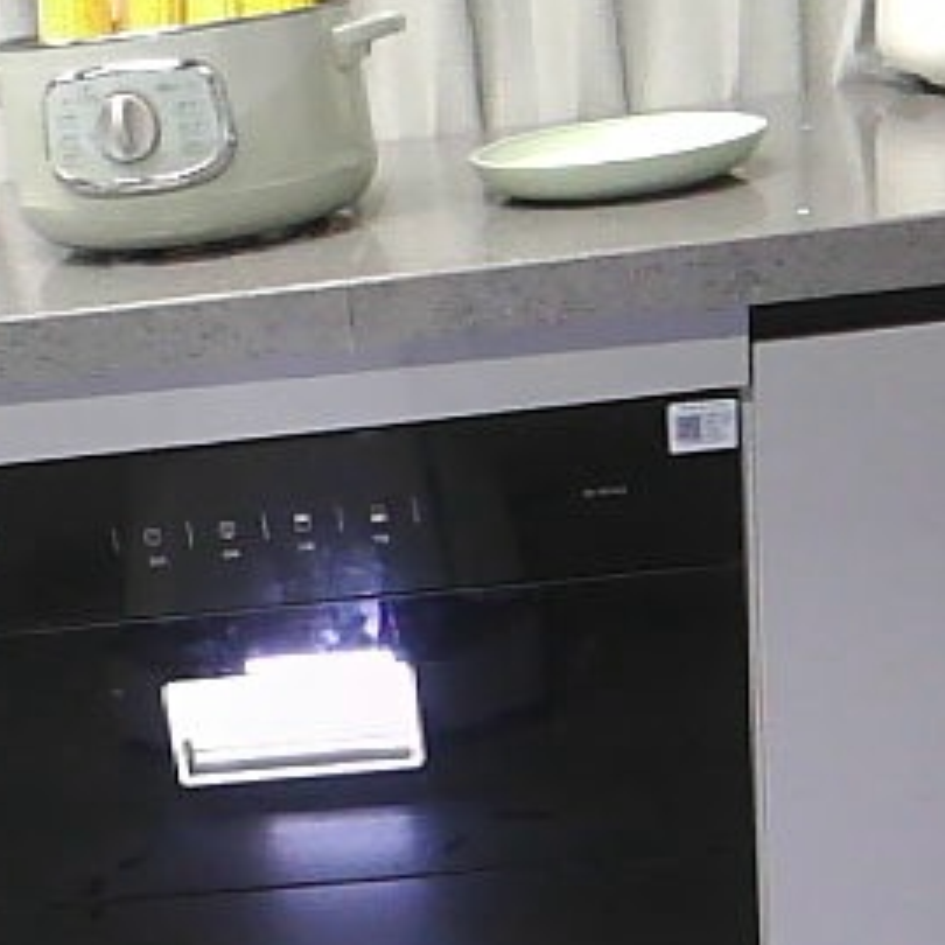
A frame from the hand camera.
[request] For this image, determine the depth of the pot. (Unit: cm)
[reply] 106.1 cm
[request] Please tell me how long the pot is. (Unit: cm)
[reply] 23.3 cm
